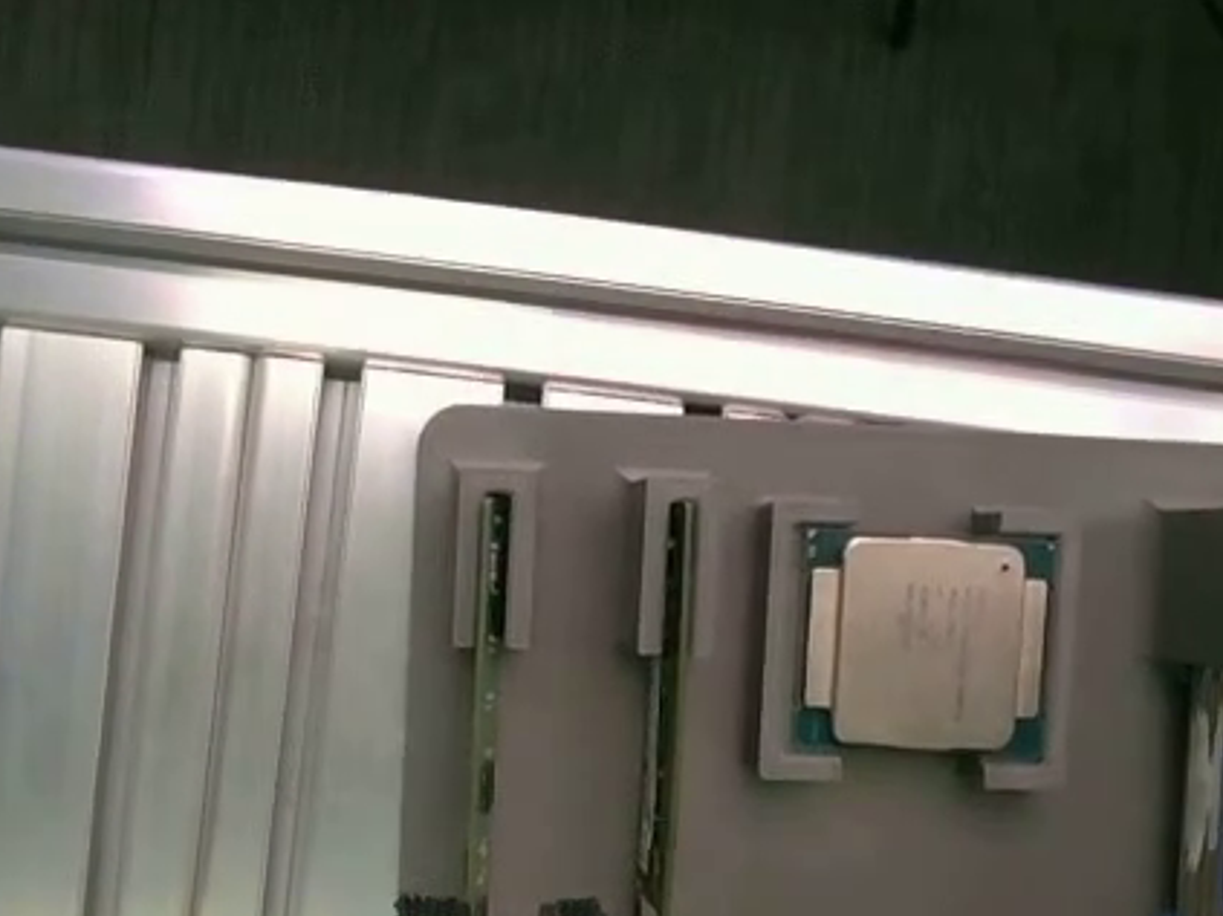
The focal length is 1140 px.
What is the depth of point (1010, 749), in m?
0.24
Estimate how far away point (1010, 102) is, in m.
1.09
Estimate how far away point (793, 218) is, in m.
1.09
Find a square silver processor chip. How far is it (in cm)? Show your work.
Position in the image: (932, 608)
Edges: (924, 746), (935, 541)
Span in pixels = √((935 − 924)² + (746 − 541)²) = 205 px
Actual span ≈ 4.2 cm
Depth = focal length × actual span ÷ span in pixels = 1140 × 4.2 ÷ 205 = 23.4 cm
